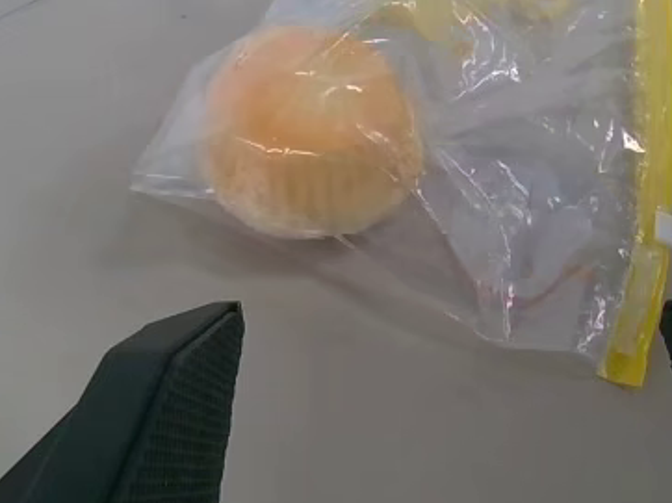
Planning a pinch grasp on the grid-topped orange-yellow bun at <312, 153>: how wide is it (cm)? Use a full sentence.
The span of the grid-topped orange-yellow bun at <312, 153> from edge to edge is 5.2 cm.
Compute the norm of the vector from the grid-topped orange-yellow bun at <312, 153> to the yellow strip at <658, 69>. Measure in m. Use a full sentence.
The direct distance between the grid-topped orange-yellow bun at <312, 153> and the yellow strip at <658, 69> works out to 0.109 m.
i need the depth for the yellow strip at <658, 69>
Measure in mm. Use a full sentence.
The yellow strip at <658, 69> has a depth from the camera of 216 mm.
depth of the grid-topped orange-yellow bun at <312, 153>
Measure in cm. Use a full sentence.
Looking through the camera, the grid-topped orange-yellow bun at <312, 153> is about 18.1 cm away.
